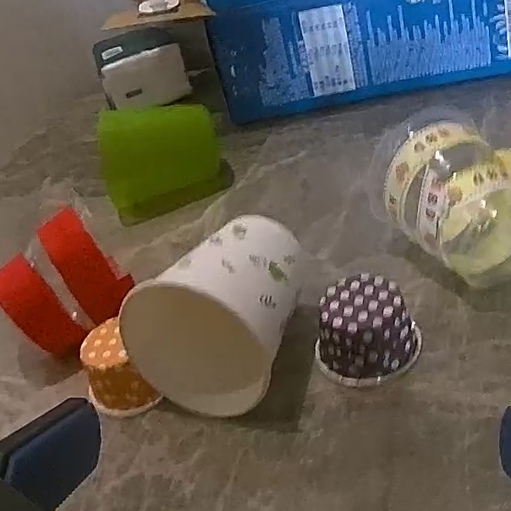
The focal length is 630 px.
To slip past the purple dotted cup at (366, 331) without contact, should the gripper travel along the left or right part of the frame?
Left.
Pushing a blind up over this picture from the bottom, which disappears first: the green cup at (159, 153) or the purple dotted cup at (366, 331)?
The purple dotted cup.
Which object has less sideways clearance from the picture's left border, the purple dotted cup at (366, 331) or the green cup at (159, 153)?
The green cup.
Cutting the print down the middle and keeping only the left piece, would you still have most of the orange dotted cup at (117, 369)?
Yes.
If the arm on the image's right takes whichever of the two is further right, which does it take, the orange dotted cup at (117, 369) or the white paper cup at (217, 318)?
The white paper cup.
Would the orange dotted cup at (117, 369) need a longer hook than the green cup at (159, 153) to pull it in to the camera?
No.
